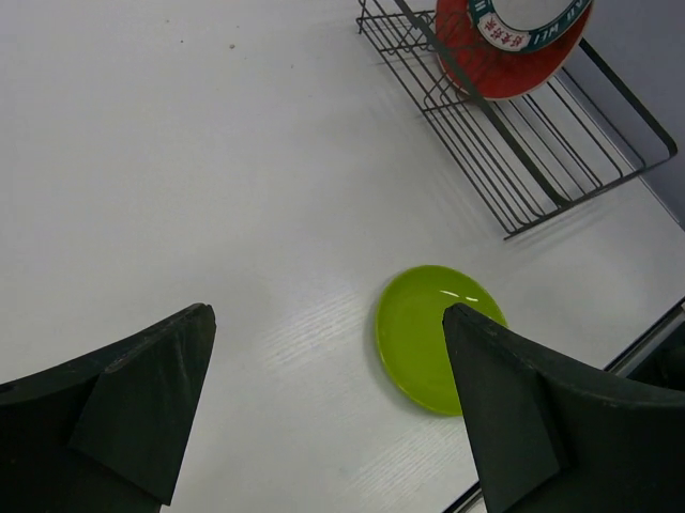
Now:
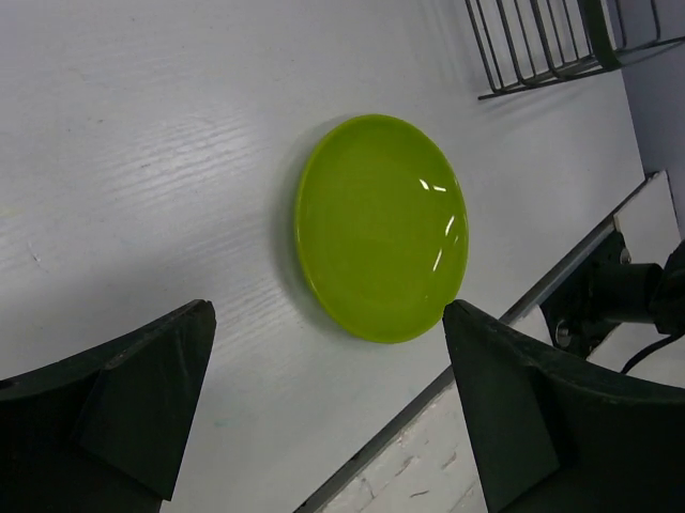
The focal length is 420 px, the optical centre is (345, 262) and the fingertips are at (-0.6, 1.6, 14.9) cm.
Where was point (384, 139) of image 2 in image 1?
[426, 277]
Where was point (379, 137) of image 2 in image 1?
[422, 277]
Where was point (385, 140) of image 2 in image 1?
[427, 278]
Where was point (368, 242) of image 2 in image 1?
[425, 343]
